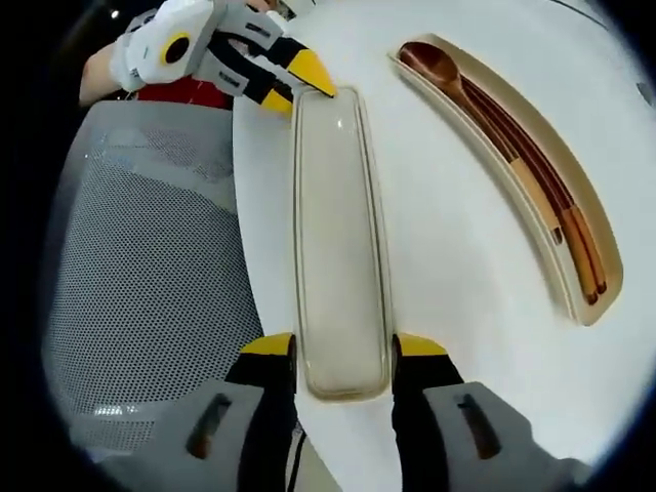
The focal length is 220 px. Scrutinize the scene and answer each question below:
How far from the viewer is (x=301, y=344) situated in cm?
11.8

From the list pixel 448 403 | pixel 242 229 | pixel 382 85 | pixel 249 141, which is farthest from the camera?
pixel 249 141

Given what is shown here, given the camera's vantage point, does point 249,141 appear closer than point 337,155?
No

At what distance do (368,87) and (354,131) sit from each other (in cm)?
5.8

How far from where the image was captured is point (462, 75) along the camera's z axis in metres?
0.10

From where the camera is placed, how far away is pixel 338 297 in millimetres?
124

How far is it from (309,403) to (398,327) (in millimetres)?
106

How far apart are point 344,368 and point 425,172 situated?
131 mm

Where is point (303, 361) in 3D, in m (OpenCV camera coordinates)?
(-0.021, 0.073, 0.115)

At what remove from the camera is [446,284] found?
11.3 cm

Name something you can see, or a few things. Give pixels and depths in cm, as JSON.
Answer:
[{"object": "lid", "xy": [338, 236], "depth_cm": 13.1}, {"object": "cutlery case", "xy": [513, 174], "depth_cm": 8.6}]

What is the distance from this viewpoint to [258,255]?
0.19 meters

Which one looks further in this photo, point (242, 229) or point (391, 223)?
point (242, 229)

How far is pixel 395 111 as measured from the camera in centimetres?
14.1

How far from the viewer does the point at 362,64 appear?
16.5cm

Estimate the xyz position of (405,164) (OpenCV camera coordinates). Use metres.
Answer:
(0.044, -0.050, 0.134)

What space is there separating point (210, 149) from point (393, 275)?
0.29 m

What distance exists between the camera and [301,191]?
13.8cm
